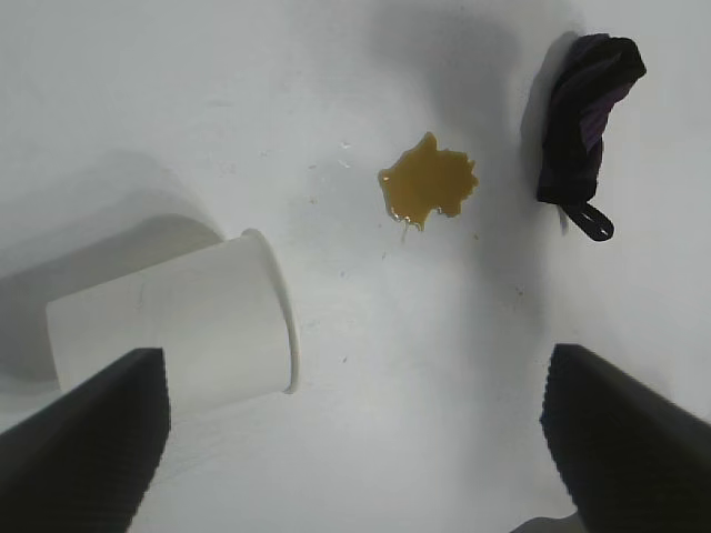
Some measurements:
Prompt: Between the point at x=214, y=227 and the point at x=612, y=51, what's the distance (mm)? Number only.
Response: 265

Prompt: Tell me how far into the scene the point at x=548, y=318 sits, measured from the camera. Measure in mm. Number only.
Response: 417

Prompt: Would you say the point at x=687, y=267 is behind the point at x=83, y=176, depth-wise, from the camera's view? Yes or no?
Response: yes

Prompt: Work out how far the point at x=612, y=51 is from the camera's viewpoint. Measure in mm. Number only.
Response: 356

Prompt: Identify the one closer to the camera: the point at x=466, y=60 or the point at x=214, y=227.
Response: point at x=214, y=227

Prompt: What's the z-distance of the point at x=37, y=100 from the camera (mm)? Number only.
Response: 221

Prompt: What's the straight distance from the point at x=687, y=267 over to the point at x=37, y=100 (mm)? Number only.
Response: 509

